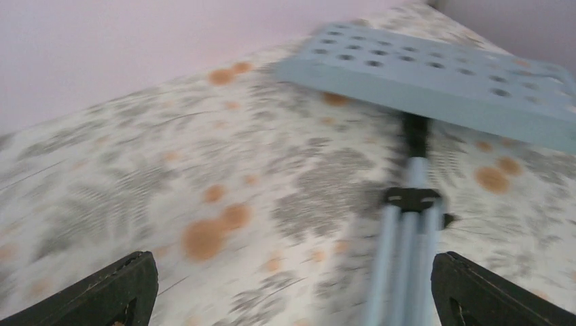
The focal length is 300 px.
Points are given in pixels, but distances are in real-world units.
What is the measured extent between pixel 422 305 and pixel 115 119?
424 millimetres

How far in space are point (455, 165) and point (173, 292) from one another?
0.37 meters

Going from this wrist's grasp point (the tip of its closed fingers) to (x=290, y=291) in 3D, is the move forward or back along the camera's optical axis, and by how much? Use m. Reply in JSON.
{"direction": "forward", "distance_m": 0.189}

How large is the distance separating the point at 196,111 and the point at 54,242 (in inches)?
8.78

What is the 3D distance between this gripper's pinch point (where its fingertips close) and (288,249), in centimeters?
22.1

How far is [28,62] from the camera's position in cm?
33.7

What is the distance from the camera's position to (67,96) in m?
0.39

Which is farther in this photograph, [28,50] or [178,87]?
[178,87]

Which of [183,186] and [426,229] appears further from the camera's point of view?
[183,186]

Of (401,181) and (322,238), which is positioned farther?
(401,181)

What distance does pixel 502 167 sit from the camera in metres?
0.39

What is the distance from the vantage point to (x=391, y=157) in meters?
0.39

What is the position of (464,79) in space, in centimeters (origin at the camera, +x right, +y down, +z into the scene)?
(24.0, -11.3, 40.0)

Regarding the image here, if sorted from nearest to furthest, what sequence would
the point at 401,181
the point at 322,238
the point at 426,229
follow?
the point at 426,229 → the point at 322,238 → the point at 401,181

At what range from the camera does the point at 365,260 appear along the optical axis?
1.005 ft

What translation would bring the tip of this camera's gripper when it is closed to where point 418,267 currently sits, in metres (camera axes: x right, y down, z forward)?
(0.116, 0.062, 0.173)

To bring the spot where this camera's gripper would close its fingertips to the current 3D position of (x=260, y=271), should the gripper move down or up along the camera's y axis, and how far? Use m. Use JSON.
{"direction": "down", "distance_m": 0.075}

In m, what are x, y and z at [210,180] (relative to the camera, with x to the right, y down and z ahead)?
(-0.094, 0.023, 0.352)

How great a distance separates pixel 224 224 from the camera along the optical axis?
0.32 m

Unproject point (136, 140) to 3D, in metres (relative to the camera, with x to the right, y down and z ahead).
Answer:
(-0.199, -0.029, 0.382)

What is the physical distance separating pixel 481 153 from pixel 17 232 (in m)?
0.56

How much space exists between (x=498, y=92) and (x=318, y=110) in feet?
0.76

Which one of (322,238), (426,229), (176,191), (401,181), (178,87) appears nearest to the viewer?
(426,229)

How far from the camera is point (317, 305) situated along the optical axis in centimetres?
27.8

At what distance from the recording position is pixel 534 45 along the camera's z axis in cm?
55.2

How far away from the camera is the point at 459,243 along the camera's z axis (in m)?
0.32

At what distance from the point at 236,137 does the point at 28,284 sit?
258 millimetres
